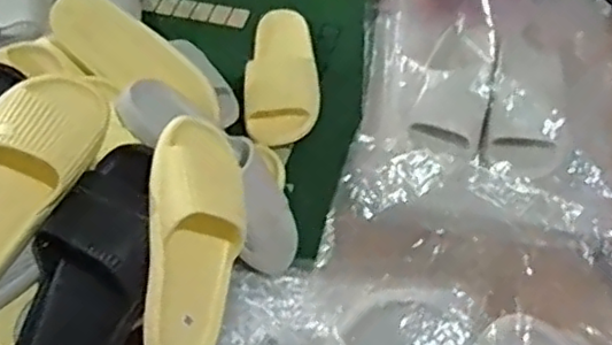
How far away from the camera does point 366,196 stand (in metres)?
0.576

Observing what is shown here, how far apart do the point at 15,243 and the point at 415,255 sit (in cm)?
45.0

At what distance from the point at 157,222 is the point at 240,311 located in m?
0.158

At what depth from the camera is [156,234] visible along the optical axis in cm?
67.6

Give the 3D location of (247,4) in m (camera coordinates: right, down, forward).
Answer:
(-0.089, -0.255, 1.105)

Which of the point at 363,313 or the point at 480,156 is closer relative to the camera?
the point at 363,313

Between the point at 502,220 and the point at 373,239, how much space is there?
0.155 metres

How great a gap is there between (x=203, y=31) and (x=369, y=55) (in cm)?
25.3

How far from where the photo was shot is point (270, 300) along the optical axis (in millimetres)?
794

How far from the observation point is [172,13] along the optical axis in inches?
43.31

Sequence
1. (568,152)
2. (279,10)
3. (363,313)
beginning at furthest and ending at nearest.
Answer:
(279,10) → (568,152) → (363,313)

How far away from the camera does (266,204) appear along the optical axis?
79.5 centimetres

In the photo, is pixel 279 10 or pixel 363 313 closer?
pixel 363 313

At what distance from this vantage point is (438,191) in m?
0.869

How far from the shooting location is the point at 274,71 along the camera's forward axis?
3.173ft

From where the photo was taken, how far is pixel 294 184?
928 mm

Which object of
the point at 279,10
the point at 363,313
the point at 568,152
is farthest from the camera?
the point at 279,10

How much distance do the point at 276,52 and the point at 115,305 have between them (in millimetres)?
451

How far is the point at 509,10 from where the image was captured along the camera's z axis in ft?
3.415

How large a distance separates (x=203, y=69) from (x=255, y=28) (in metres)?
0.137

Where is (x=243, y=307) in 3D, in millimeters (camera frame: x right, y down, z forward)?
(-68, 149, 778)

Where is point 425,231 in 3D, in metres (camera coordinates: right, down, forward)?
(0.145, 0.072, 0.861)

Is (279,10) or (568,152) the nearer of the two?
(568,152)
